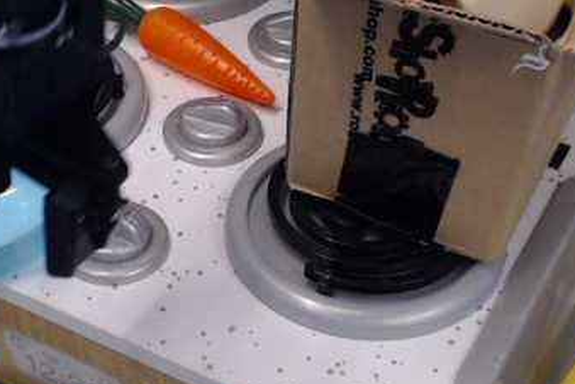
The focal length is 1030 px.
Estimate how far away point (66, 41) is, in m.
0.353
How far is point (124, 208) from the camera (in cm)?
37.1
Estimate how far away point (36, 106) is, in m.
0.357
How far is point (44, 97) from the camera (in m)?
0.358
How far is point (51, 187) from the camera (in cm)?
37.1
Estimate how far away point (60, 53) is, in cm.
35.3
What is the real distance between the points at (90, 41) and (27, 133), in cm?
3.9
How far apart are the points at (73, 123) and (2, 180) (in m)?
0.079
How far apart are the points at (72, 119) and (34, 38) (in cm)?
4.6
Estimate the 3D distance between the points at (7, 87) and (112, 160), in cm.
4.3
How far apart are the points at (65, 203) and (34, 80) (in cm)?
4.4
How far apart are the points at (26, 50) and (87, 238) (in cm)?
9.1
